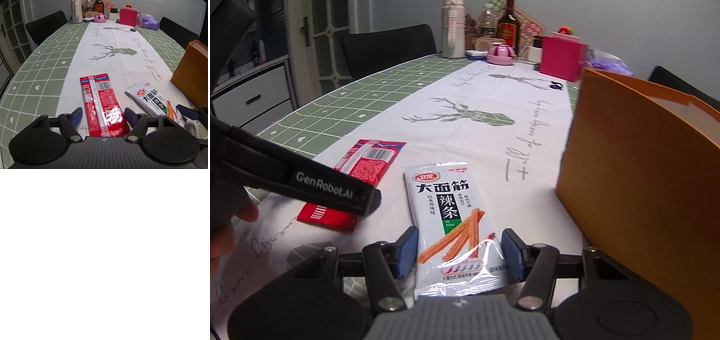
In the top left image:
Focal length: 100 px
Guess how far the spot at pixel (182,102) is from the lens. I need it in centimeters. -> roughly 17 centimeters
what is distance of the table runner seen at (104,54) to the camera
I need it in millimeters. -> roughly 273 millimeters
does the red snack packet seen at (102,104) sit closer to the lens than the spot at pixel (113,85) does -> yes
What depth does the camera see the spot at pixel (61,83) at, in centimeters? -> roughly 20 centimeters
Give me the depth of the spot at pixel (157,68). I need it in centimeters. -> roughly 24 centimeters
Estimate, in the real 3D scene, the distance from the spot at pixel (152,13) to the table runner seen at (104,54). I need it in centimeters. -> roughly 87 centimeters
